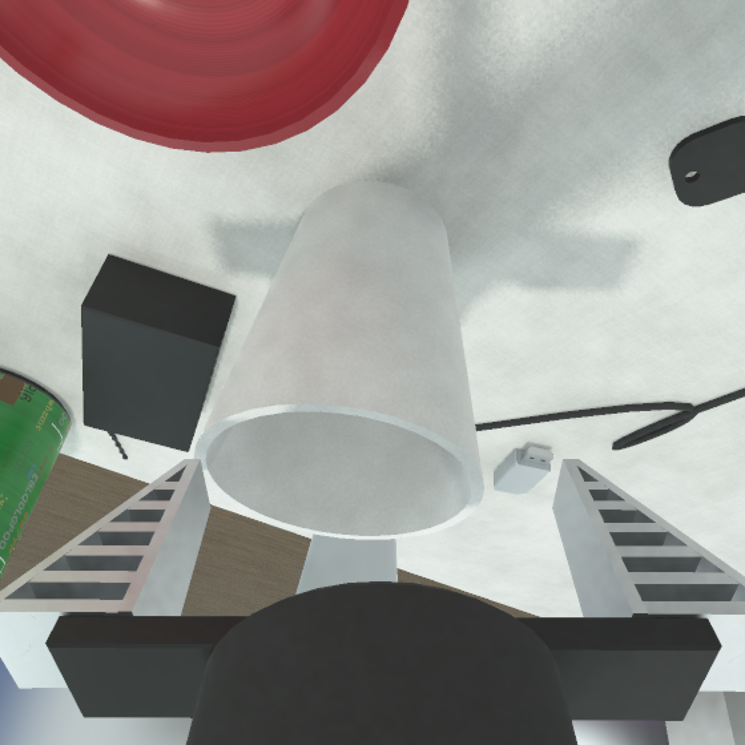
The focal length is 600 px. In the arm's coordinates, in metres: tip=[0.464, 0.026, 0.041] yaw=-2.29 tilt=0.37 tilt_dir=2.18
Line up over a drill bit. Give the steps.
Drill bit: at (119, 445)
Spot straight below the gripper: (406, 226)
Error right in the image ≈ -0.164 m
Error up in the image ≈ -0.178 m
Image right, in the arm's axes = (cos(yaw), sin(yaw)) = (cos(-2.29), sin(-2.29)) = (-0.659, -0.752)
Image up, in the arm's axes = (-sin(yaw), cos(yaw)) = (0.752, -0.659)
Move = error right * image right + error up * image up = -0.164 * (-0.659, -0.752) + (-0.178) * (0.752, -0.659) = (-0.026, 0.241) m
Goal = tip + move = (0.464, 0.026) + (-0.026, 0.241) = (0.438, 0.267) m
Distance to move = sqrt((-0.026)^2 + 0.241^2) = 0.242 m
Already lined up (within 0.02 m)? 0.242 >= 0.02, so no
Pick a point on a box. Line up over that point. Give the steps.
Box: at (149, 351)
Spot straight below the gripper: (406, 226)
Error right in the image ≈ -0.096 m
Error up in the image ≈ -0.048 m
Image right, in the arm's axes = (cos(yaw), sin(yaw)) = (cos(-2.29), sin(-2.29)) = (-0.659, -0.752)
Image up, in the arm's axes = (-sin(yaw), cos(yaw)) = (0.752, -0.659)
Move = error right * image right + error up * image up = -0.096 * (-0.659, -0.752) + (-0.048) * (0.752, -0.659) = (0.027, 0.104) m
Goal = tip + move = (0.464, 0.026) + (0.027, 0.104) = (0.491, 0.130) m
Distance to move = sqrt(0.027^2 + 0.104^2) = 0.107 m
Already lined up (within 0.02 m)? 0.107 >= 0.02, so no
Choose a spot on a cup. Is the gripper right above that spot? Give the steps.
Cup: at (357, 355)
Spot straight below the gripper: (406, 226)
Error right in the image ≈ -0.007 m
Error up in the image ≈ 0.023 m (measured parallel to the ground, though from here the point appears below the landing spot)
Image right, in the arm's axes = (cos(yaw), sin(yaw)) = (cos(-2.29), sin(-2.29)) = (-0.659, -0.752)
Image up, in the arm's axes = (-sin(yaw), cos(yaw)) = (0.752, -0.659)
Move = error right * image right + error up * image up = -0.007 * (-0.659, -0.752) + 0.023 * (0.752, -0.659) = (0.022, -0.010) m
Goal = tip + move = (0.464, 0.026) + (0.022, -0.010) = (0.486, 0.016) m
Distance to move = sqrt(0.022^2 + (-0.010)^2) = 0.024 m
Lined up (within 0.02 m)? 0.024 >= 0.02, so no
